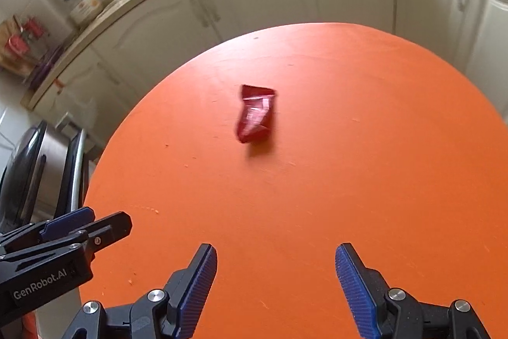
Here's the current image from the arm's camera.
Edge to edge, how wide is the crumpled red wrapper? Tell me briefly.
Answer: The crumpled red wrapper is approximately 3.2 centimeters in width.
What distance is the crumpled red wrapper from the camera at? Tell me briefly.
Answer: The depth at the crumpled red wrapper is 22.2 centimeters.
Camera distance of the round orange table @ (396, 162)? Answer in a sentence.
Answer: In this image, the depth of the round orange table is roughly 18.0 centimeters.
